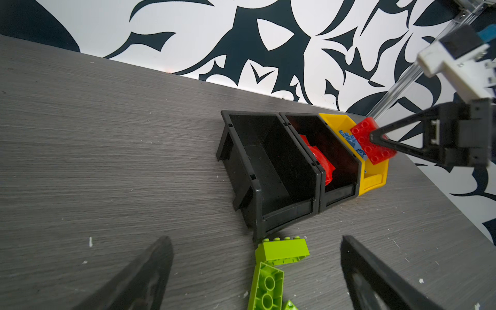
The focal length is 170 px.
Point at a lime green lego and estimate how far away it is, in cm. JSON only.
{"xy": [278, 252], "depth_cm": 21.4}
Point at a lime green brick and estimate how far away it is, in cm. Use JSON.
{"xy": [266, 294], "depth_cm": 19.0}
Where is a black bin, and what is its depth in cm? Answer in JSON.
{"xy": [274, 175], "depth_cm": 33.8}
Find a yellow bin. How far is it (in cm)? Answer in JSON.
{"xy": [372, 180], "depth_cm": 37.8}
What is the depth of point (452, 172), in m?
0.586
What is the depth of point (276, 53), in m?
0.524
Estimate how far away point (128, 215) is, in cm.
21.2
